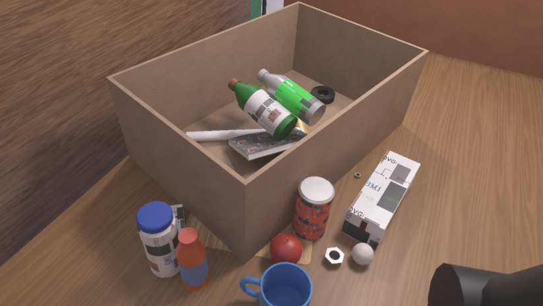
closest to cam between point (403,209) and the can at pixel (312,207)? the can at pixel (312,207)
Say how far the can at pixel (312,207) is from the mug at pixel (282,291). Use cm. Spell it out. fifteen centimetres
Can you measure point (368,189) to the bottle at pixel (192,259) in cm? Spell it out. thirty-seven centimetres
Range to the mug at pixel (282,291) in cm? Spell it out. sixty-four centimetres
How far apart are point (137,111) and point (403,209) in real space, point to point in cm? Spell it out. fifty-eight centimetres
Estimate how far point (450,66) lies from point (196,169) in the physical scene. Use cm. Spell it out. one hundred three centimetres
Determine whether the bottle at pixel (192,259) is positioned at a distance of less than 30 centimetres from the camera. no
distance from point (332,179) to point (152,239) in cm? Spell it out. forty-one centimetres
